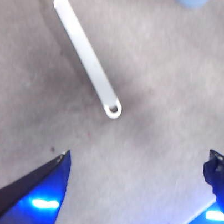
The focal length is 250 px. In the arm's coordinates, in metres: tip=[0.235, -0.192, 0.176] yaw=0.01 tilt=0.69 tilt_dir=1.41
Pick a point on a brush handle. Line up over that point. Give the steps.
Brush handle: pixel (86, 55)
Going straight down, the gripper lands at: (120, 177)
Gap right in the picture: about -0.046 m
Gap up in the picture: about 0.148 m
Picture right, in the arm's axes = (cos(yaw), sin(yaw)) = (cos(0.01), sin(0.01)) = (1.000, 0.010)
Picture up, in the arm's axes = (-sin(yaw), cos(yaw)) = (-0.010, 1.000)
Move = gap right * picture right + gap up * picture up = -0.046 * (1.000, 0.010) + 0.148 * (-0.010, 1.000) = (-0.047, 0.148) m
Goal = tip + move = (0.235, -0.192) + (-0.047, 0.148) = (0.188, -0.044) m
Distance to move = sqrt((-0.047)^2 + 0.148^2) = 0.155 m
Already lined up (within 0.02 m)? 0.155 >= 0.02, so no
